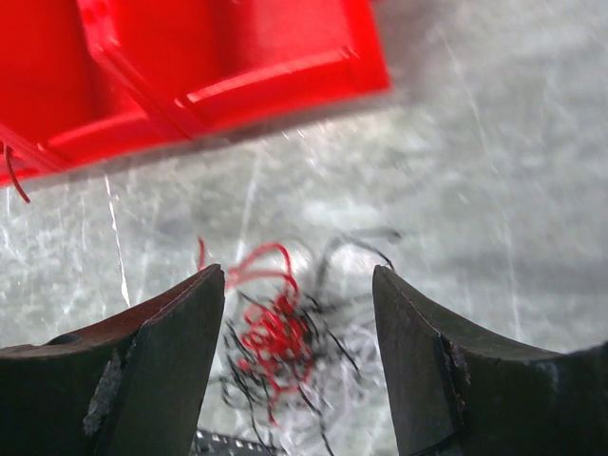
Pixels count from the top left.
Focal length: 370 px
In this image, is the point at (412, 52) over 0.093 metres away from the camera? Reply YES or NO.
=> YES
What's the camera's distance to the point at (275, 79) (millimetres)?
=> approx. 180 millimetres
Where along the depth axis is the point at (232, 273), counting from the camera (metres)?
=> approx. 0.264 metres
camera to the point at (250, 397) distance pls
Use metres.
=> approx. 0.277 metres
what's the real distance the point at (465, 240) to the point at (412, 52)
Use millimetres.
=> approx. 103 millimetres
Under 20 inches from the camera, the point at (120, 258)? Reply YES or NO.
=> YES
